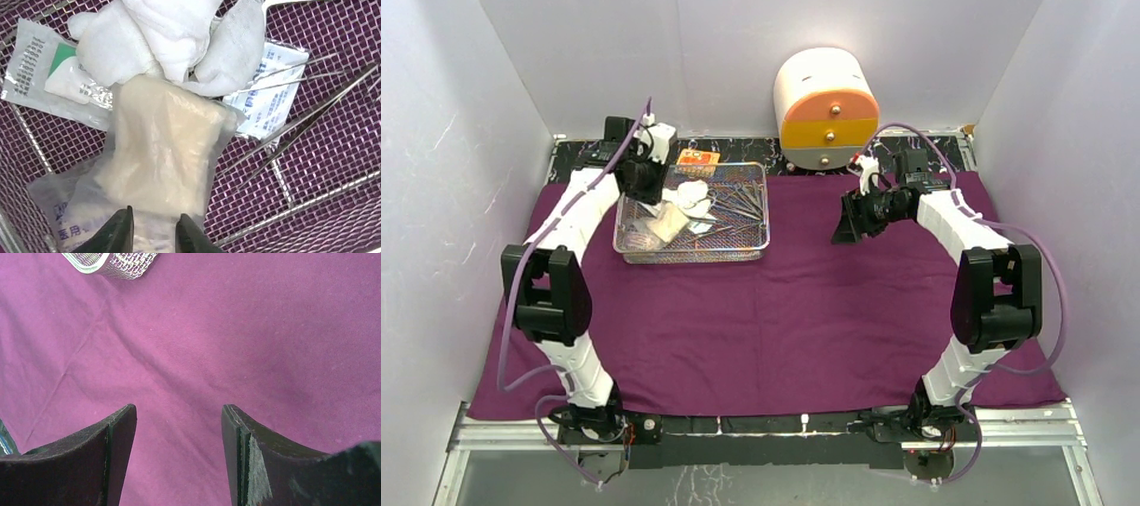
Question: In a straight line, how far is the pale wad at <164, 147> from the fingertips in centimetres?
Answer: 10.0cm.

